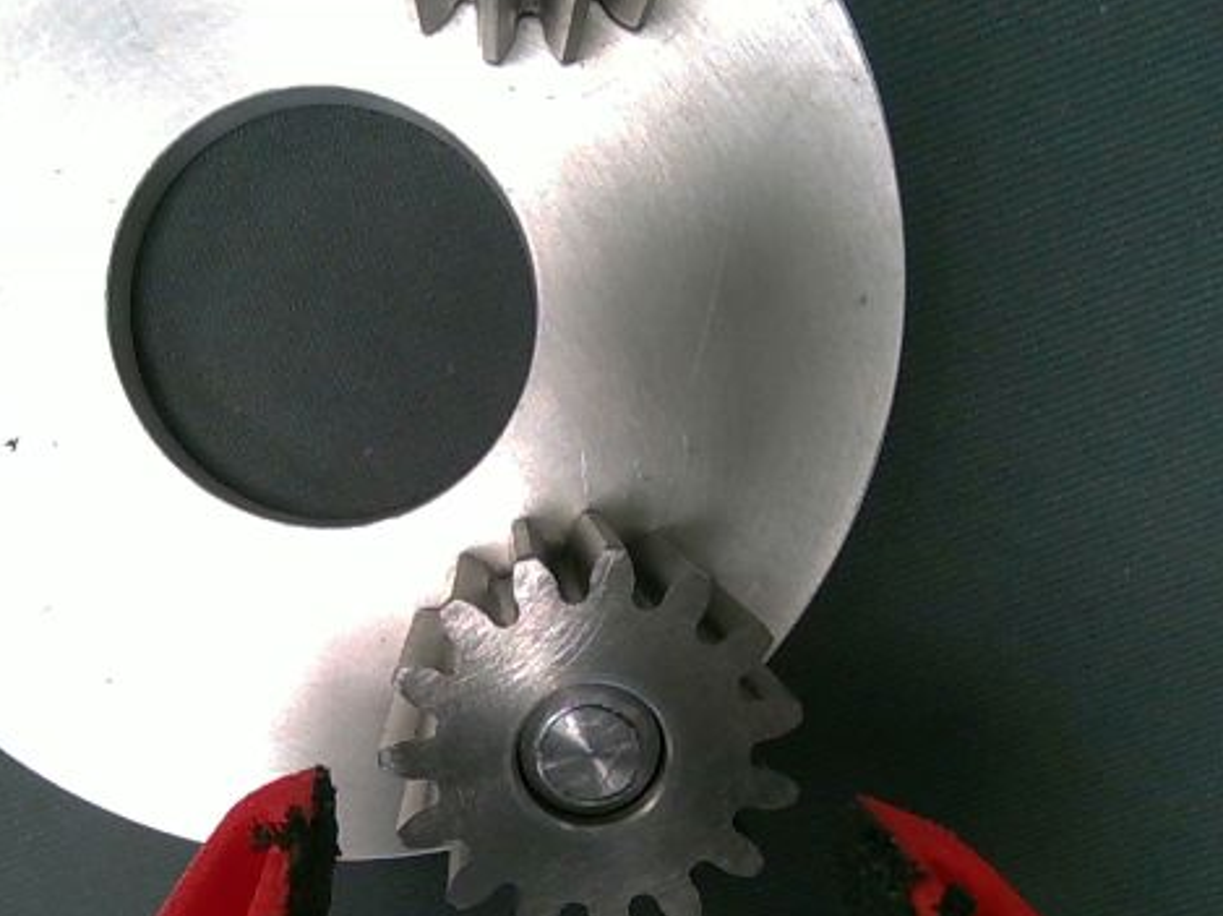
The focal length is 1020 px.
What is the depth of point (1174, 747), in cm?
13.6
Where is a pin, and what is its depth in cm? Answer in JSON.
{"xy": [588, 752], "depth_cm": 9.7}
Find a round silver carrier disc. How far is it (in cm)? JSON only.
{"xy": [739, 277], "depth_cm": 11.6}
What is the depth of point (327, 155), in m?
0.12
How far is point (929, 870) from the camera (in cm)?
8.1
